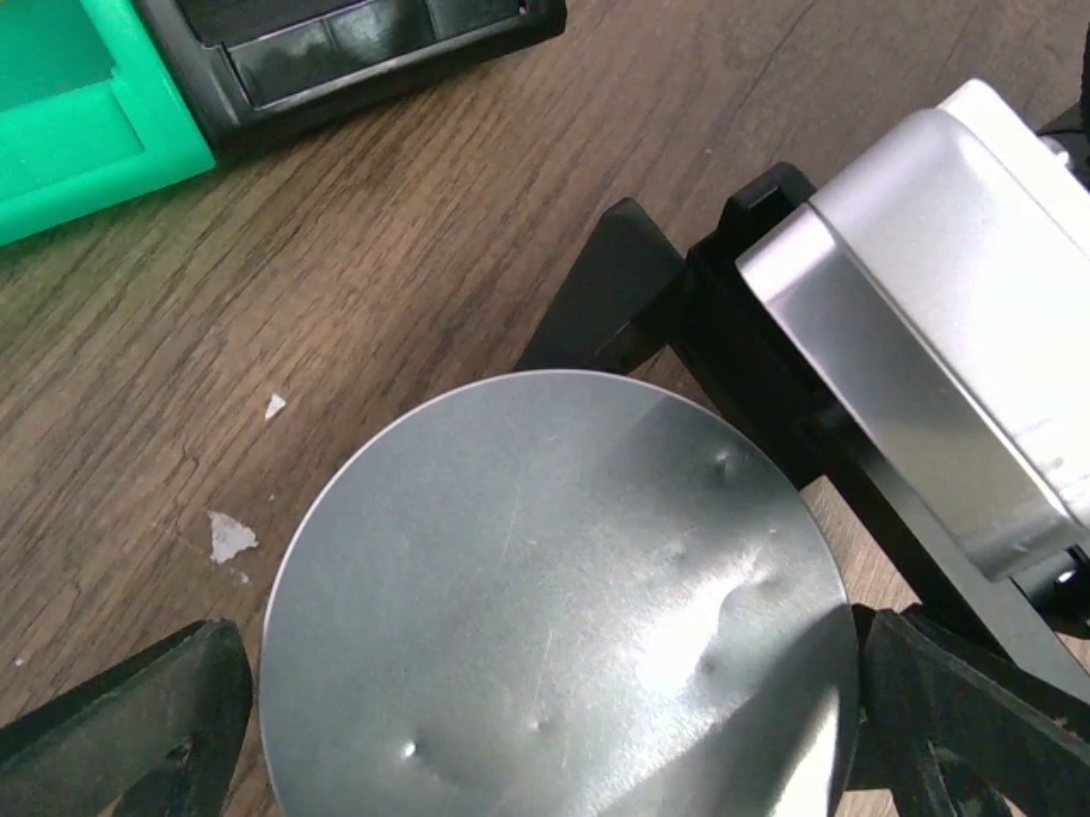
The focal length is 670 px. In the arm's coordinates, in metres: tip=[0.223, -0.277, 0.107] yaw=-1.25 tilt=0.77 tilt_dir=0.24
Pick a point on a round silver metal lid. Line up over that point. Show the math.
Round silver metal lid: at (557, 603)
Where the gripper would land: (555, 657)
Offset right in the image ≈ 0.000 m
Offset up in the image ≈ 0.007 m
Image right, in the arm's axes = (cos(yaw), sin(yaw)) = (cos(-1.25), sin(-1.25)) = (0.315, -0.949)
Image up, in the arm's axes = (-sin(yaw), cos(yaw)) = (0.949, 0.315)
Move = offset right × image right + offset up × image up = 0.000 × (0.315, -0.949) + 0.007 × (0.949, 0.315) = (0.007, 0.002) m
New position = tip + move = (0.223, -0.277) + (0.007, 0.002) = (0.230, -0.275) m
Length of the move = √(0.007² + 0.002²) = 0.007 m
Already lined up (within 0.02 m)? 0.007 < 0.02, so yes
